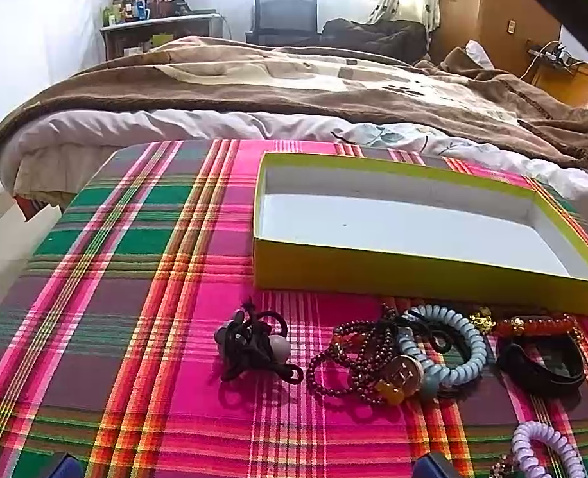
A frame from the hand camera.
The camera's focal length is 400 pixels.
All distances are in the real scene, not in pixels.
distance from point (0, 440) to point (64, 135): 68.9 cm
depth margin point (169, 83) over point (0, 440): 75.6 cm
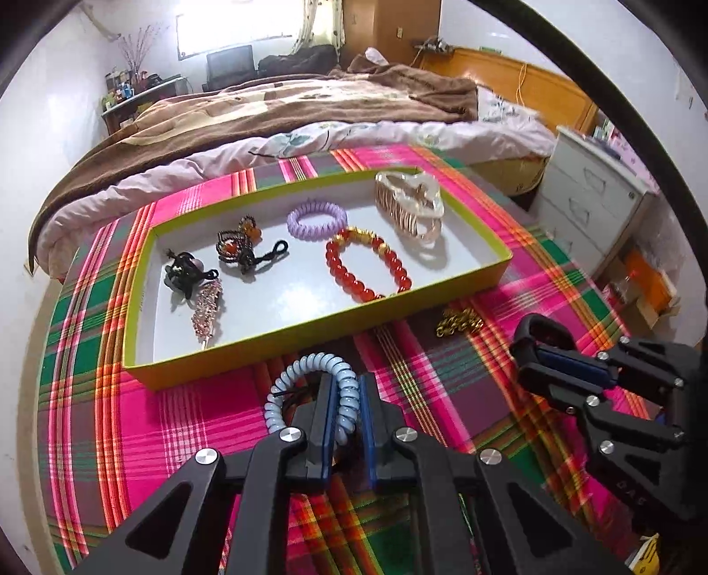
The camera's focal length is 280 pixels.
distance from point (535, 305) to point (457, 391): 11.4 cm
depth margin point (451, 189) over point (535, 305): 11.5 cm
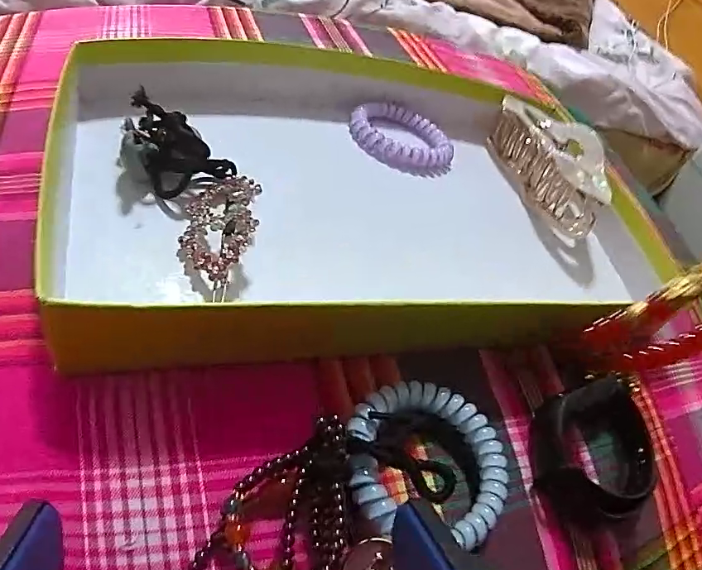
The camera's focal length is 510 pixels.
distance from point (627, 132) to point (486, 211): 87.1 cm
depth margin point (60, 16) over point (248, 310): 14.1 cm
